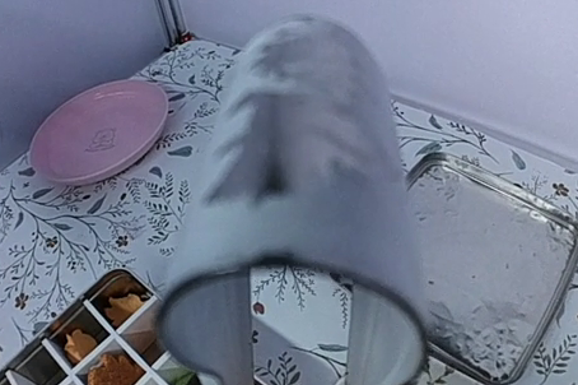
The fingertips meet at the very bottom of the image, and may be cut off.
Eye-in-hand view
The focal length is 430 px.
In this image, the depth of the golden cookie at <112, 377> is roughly 26.5 cm.
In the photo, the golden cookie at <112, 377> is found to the left of the gripper.
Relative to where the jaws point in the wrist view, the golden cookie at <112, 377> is 16.8 cm down.
